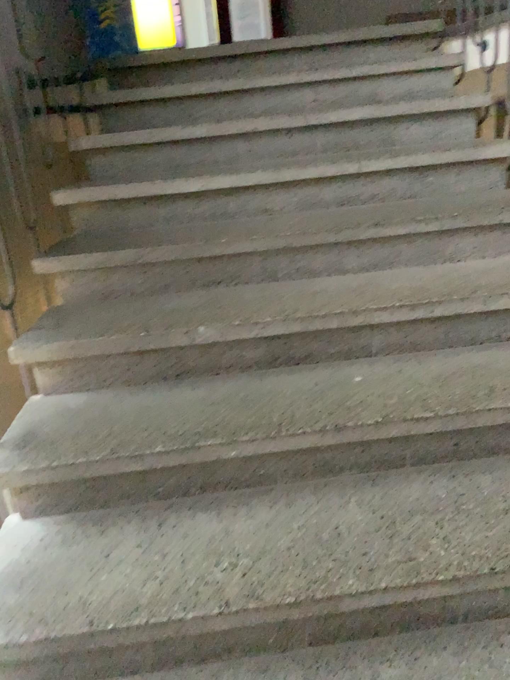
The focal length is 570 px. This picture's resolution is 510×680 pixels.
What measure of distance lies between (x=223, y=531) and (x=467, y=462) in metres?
0.60

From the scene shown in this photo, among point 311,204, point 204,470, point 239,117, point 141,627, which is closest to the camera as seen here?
point 141,627

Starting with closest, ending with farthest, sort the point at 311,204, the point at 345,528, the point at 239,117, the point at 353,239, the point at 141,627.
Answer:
the point at 141,627 → the point at 345,528 → the point at 353,239 → the point at 311,204 → the point at 239,117

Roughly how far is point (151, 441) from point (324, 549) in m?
0.45

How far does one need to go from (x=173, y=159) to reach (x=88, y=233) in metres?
0.46

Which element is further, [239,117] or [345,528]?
[239,117]

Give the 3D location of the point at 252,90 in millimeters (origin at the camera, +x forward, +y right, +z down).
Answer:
(2447, -6, -1047)

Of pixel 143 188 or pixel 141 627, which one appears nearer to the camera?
pixel 141 627

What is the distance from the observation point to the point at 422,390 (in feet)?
4.50

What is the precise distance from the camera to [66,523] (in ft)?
4.27

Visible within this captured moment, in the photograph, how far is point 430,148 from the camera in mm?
2066

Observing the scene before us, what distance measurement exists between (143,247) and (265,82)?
1129 millimetres

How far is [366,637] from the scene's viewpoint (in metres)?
1.11

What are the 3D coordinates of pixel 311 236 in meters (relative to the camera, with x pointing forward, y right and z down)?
(1.75, 0.18, -0.30)

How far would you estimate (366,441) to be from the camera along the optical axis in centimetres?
129

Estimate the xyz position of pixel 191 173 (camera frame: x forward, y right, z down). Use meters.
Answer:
(2.10, -0.23, -0.59)

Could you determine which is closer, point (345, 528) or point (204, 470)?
point (345, 528)

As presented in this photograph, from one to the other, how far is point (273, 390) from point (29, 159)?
72.8 inches

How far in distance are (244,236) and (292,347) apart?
436 millimetres

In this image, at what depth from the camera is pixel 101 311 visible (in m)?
1.67

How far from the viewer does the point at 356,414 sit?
130 cm

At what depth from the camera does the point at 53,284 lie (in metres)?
1.77

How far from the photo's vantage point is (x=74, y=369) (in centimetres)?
152
